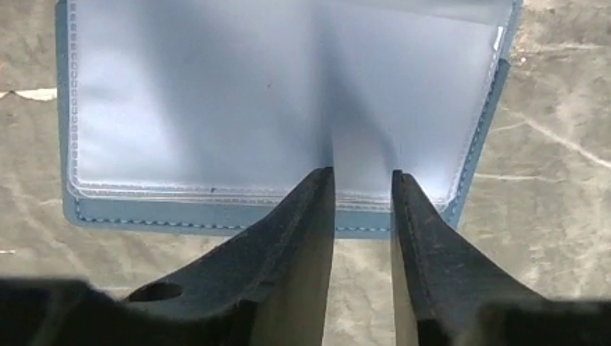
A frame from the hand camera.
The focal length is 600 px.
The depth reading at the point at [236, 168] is 15.8 centimetres.
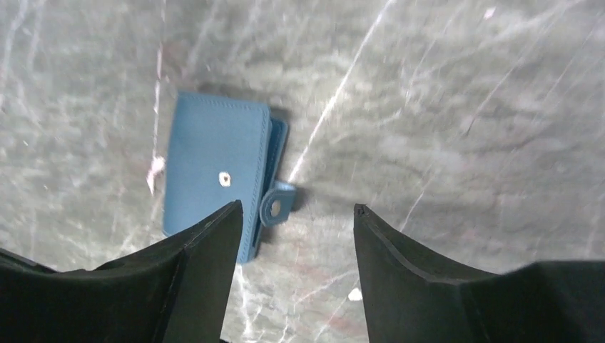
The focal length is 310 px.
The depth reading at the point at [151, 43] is 22.9 centimetres.
